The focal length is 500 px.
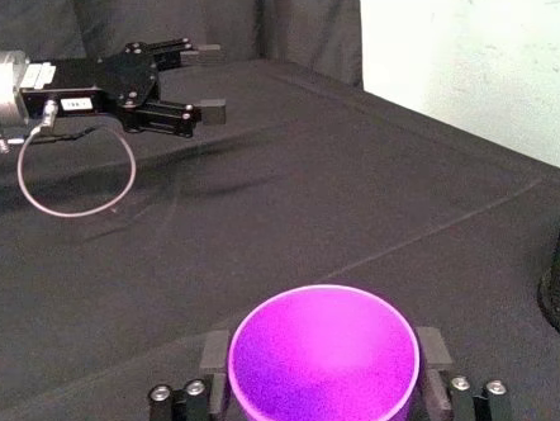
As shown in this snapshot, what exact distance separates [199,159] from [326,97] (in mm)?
225

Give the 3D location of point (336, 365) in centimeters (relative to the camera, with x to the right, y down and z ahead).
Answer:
(2.0, 5.5, 18.0)

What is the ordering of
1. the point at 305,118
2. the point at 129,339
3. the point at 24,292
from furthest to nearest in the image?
1. the point at 305,118
2. the point at 24,292
3. the point at 129,339

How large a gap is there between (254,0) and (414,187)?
1.844 ft

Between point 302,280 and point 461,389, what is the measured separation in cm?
19.5

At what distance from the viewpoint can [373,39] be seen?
1.111 metres

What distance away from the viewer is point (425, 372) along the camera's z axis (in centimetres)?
15.0

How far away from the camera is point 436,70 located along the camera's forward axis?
947mm

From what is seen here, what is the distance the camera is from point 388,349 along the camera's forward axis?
167 mm

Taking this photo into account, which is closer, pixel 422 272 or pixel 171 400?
pixel 171 400

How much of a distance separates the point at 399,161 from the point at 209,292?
0.779 feet

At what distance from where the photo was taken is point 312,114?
0.608m

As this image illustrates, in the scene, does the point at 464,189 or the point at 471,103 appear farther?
the point at 471,103

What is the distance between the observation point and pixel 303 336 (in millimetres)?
176

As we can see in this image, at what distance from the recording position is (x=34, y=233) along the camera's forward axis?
418 millimetres

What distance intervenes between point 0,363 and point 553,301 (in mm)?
317

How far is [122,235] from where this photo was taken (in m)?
0.403

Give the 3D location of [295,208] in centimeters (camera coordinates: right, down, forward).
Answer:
(1.3, -0.2, 41.5)

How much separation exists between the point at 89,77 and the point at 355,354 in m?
0.301

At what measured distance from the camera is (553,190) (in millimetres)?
398

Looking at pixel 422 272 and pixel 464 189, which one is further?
pixel 464 189

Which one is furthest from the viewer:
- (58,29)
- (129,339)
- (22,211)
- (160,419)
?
(58,29)

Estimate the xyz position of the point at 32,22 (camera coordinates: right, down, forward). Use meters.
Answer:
(-0.359, -0.273, 0.711)
